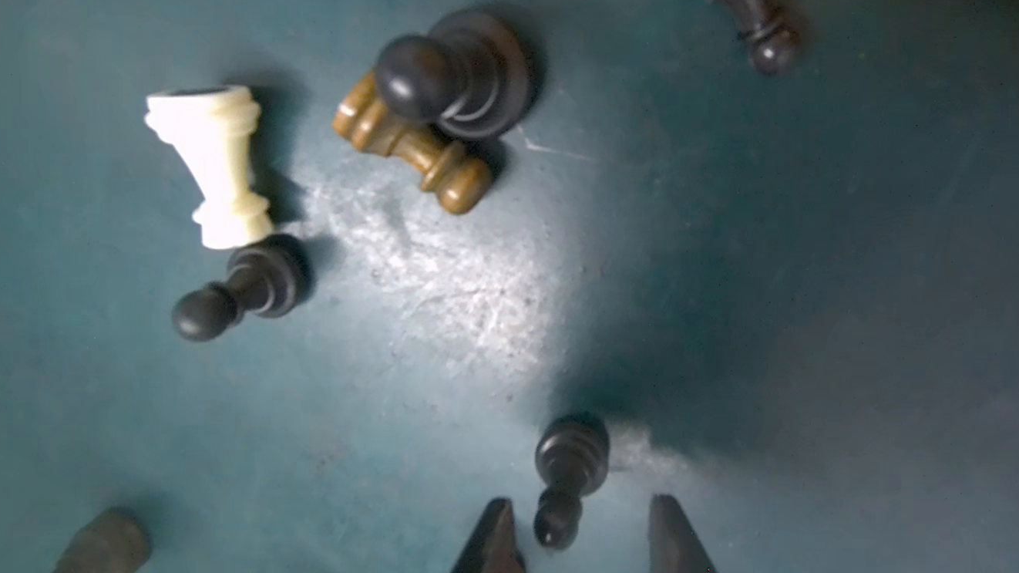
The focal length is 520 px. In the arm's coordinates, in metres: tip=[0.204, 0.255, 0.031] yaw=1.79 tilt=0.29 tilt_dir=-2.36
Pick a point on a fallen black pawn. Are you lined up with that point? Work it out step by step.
Fallen black pawn: pixel (569, 471)
Spot straight below the gripper: (568, 519)
Error right in the picture ≈ -0.002 m
Error up in the picture ≈ 0.002 m
Picture right, in the arm's axes = (cos(yaw), sin(yaw)) = (cos(1.79), sin(1.79)) = (-0.217, 0.976)
Picture up, in the arm's axes = (-sin(yaw), cos(yaw)) = (-0.976, -0.217)
Move = error right * picture right + error up * picture up = -0.002 * (-0.217, 0.976) + 0.002 * (-0.976, -0.217) = (-0.002, -0.002) m
Target = tip + move = (0.204, 0.255) + (-0.002, -0.002) = (0.202, 0.253) m
Length of the move = sqrt((-0.002)^2 + (-0.002)^2) = 0.003 m
Lined up (within 0.02 m)? 0.003 < 0.02, so yes
